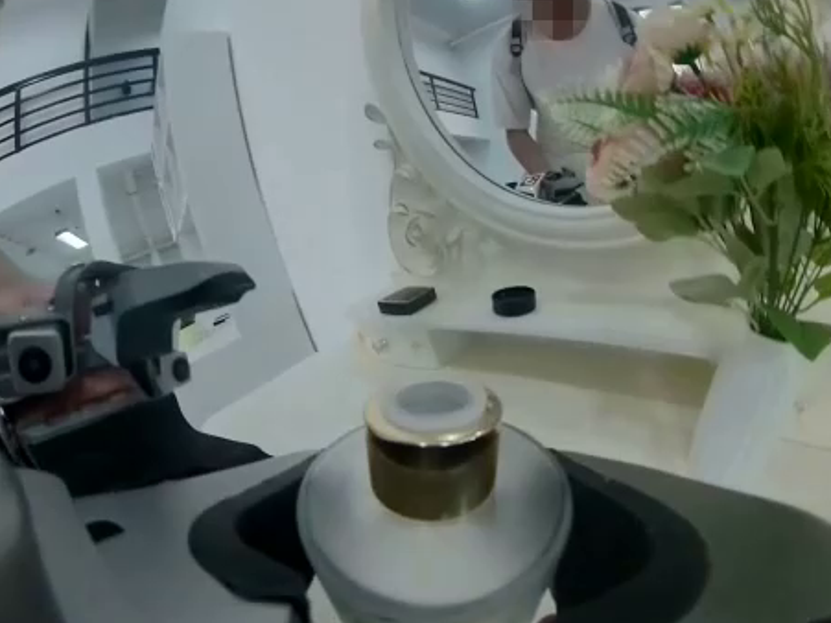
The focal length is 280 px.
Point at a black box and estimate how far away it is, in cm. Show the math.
Location: (408, 297)
Opposite edges: (378, 301), (433, 301)
Apparent size = 433 - 378 = 55 px
True size ≈ 7.6 cm
Depth = focal length × true size / apparent size = 280 × 7.6 / 55 = 38.7 cm
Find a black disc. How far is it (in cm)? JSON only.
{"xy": [514, 297], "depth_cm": 28.7}
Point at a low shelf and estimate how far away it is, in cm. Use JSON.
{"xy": [585, 334], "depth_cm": 22.7}
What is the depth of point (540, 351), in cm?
36.2
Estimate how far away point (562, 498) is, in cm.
7.5
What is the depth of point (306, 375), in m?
0.46
